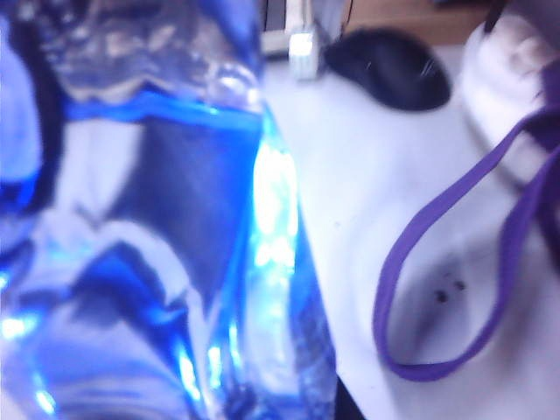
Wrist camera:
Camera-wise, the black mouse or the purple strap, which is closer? purple strap
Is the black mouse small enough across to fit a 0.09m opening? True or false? true
